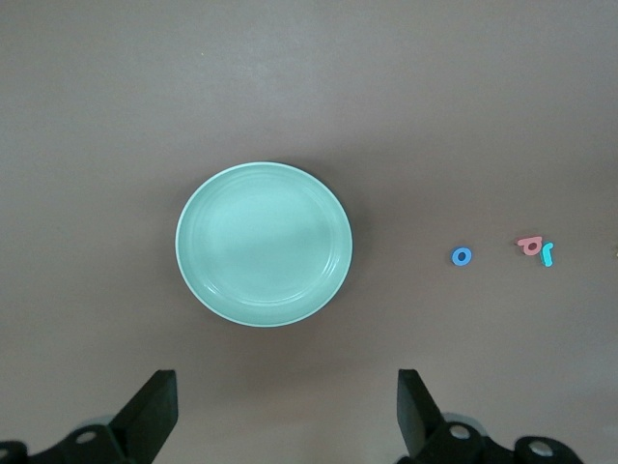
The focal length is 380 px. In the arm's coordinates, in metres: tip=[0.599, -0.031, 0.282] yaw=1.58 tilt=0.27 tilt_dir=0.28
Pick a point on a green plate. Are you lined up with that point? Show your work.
Green plate: pixel (263, 245)
Where the gripper would land: (284, 208)
Error right in the image: about -0.026 m
Error up in the image: about -0.044 m
Image right, in the arm's axes = (cos(yaw), sin(yaw)) = (cos(1.58), sin(1.58)) = (-0.009, 1.000)
Image up, in the arm's axes = (-sin(yaw), cos(yaw)) = (-1.000, -0.009)
Move = error right * image right + error up * image up = -0.026 * (-0.009, 1.000) + (-0.044) * (-1.000, -0.009) = (0.044, -0.026) m
New position = tip + move = (0.599, -0.031) + (0.044, -0.026) = (0.643, -0.057) m
Length of the move = sqrt(0.044^2 + (-0.026)^2) = 0.051 m
Lined up (within 0.02 m)? 0.051 >= 0.02, so no
